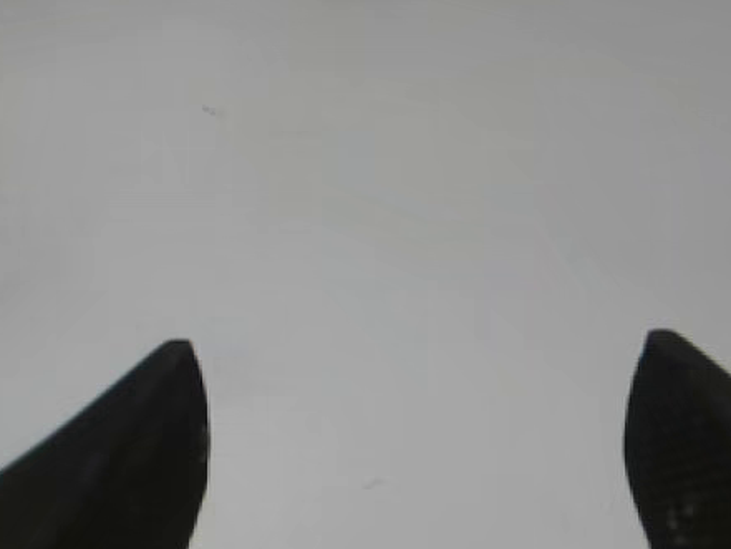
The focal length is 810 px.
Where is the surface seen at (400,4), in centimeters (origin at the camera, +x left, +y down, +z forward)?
(-2.1, -16.6, 49.4)

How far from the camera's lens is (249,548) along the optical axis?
30.8 cm

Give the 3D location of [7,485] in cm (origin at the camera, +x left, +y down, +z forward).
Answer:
(3.5, 2.1, 8.5)

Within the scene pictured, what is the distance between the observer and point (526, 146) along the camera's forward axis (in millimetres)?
422

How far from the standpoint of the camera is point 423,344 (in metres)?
0.35

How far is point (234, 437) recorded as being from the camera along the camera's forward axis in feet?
1.09

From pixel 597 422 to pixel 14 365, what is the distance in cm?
24.2

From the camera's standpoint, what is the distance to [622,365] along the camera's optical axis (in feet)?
1.14

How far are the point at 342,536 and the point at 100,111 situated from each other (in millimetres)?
262

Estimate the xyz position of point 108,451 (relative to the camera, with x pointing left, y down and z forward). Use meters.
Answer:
(0.027, 0.019, 0.090)

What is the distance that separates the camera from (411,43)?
0.47m

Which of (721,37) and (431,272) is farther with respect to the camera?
(721,37)

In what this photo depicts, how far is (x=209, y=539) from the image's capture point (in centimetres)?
31.1

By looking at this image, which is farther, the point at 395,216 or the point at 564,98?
the point at 564,98

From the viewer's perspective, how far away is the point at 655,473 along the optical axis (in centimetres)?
10.9

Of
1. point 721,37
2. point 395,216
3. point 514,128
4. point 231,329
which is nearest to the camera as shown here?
point 231,329

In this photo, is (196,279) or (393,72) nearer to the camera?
(196,279)

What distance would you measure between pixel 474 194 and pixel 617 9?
18.2cm

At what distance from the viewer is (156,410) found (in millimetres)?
101

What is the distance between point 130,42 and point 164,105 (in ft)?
0.19

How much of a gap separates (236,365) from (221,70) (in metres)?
0.19

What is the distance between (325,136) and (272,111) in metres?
0.04

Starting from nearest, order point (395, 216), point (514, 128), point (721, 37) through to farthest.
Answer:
point (395, 216), point (514, 128), point (721, 37)
